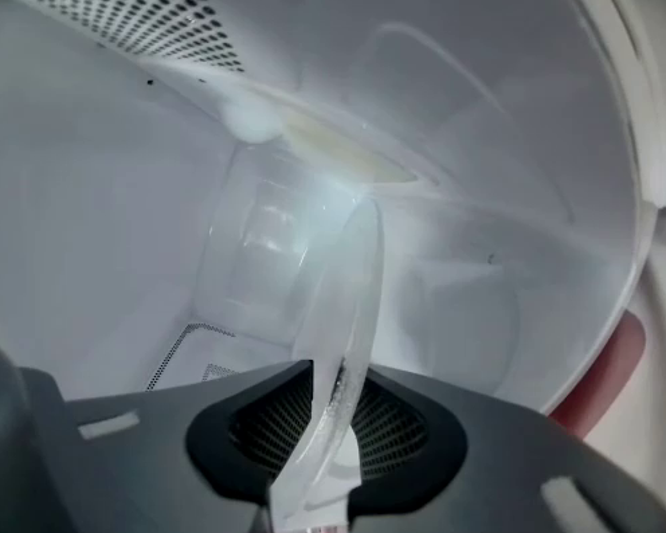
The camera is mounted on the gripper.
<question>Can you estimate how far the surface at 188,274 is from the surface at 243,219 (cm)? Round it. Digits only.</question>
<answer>11</answer>
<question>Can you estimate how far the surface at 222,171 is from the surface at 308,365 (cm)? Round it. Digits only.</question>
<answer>25</answer>
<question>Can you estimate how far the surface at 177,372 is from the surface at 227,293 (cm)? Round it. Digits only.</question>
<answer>14</answer>
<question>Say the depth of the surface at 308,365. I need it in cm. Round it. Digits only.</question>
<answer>10</answer>
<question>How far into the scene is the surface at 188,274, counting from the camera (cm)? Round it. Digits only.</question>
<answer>25</answer>
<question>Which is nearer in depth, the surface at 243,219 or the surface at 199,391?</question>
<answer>surface at 199,391</answer>
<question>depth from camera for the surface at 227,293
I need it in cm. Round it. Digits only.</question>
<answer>30</answer>
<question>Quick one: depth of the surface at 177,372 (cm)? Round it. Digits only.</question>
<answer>21</answer>
